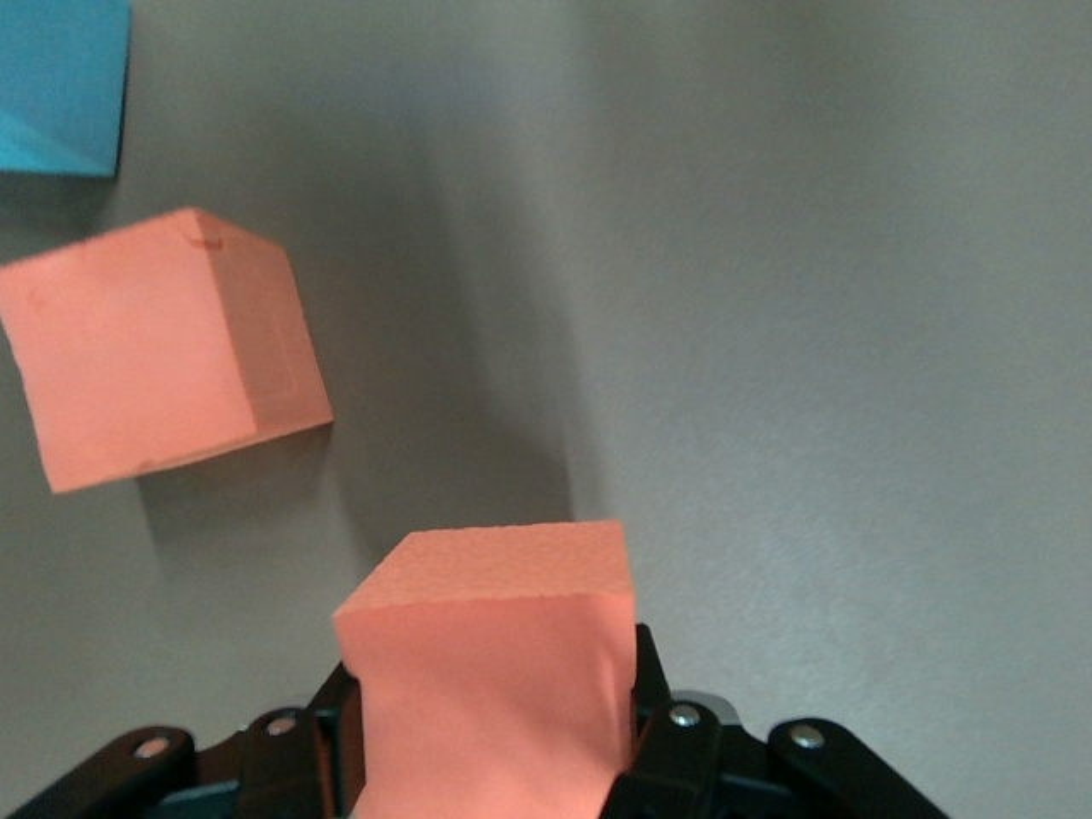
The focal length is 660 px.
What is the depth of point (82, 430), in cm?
17.3
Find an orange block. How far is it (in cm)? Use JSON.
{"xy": [157, 331], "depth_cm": 17.1}
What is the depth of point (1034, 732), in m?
0.22
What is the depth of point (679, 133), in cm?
22.0
